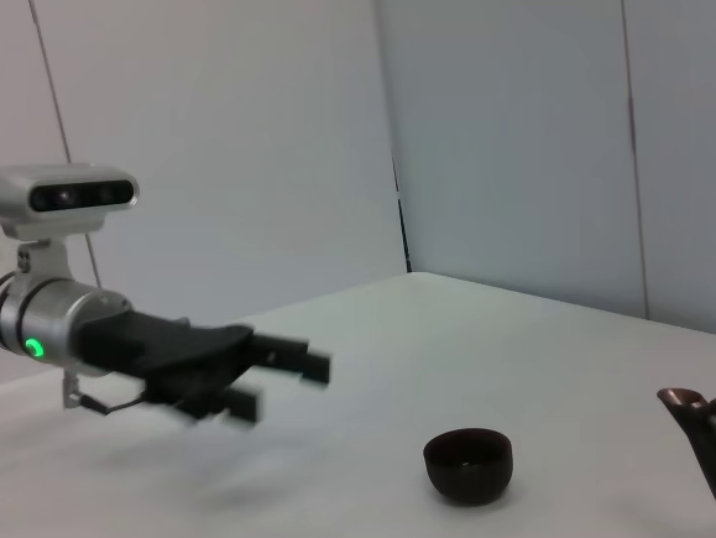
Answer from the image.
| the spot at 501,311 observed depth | 799 millimetres |
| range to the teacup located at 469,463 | 457 millimetres |
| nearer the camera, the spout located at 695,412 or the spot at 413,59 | the spout located at 695,412 |
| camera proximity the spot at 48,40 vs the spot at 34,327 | the spot at 34,327 |
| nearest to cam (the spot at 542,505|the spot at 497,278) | the spot at 542,505 |
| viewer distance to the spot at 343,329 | 821 millimetres |
